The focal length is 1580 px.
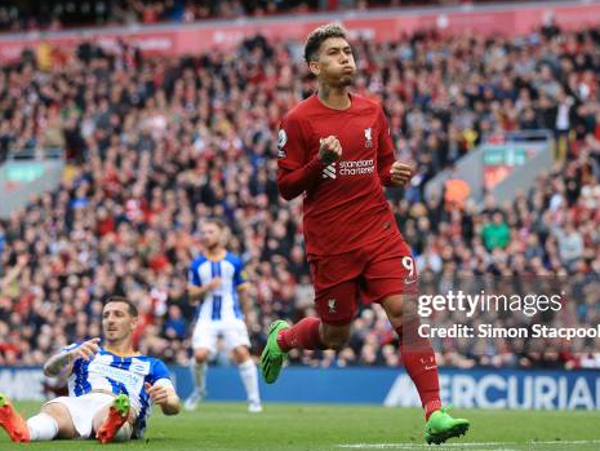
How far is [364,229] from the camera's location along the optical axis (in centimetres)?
1078

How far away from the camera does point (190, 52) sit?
4373cm

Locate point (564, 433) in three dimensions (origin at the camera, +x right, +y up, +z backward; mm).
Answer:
(2387, -1875, -14243)

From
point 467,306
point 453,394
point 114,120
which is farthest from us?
point 114,120

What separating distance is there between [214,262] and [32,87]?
76.5 ft

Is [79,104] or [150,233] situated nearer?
[150,233]

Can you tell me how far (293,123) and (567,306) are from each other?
1038 cm

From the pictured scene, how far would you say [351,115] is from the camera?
10.8 m

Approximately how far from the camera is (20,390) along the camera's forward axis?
28.0 metres

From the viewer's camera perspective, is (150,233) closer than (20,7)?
Yes

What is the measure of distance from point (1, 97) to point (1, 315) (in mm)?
12282

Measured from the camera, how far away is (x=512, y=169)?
31064 mm

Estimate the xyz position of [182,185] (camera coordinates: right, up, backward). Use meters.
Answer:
(-2.48, 0.84, -33.46)

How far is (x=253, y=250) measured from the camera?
2948cm

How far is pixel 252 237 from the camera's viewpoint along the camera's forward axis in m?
30.0

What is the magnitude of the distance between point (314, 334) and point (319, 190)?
1146mm

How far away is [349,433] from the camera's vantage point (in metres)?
14.2

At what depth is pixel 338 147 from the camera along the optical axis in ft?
33.3

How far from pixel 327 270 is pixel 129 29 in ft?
115

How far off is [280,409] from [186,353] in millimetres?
6476

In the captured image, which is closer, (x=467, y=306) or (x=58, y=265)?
(x=467, y=306)

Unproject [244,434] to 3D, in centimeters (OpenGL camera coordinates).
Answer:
(-48, -182, -1377)

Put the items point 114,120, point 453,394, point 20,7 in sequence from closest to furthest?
1. point 453,394
2. point 114,120
3. point 20,7
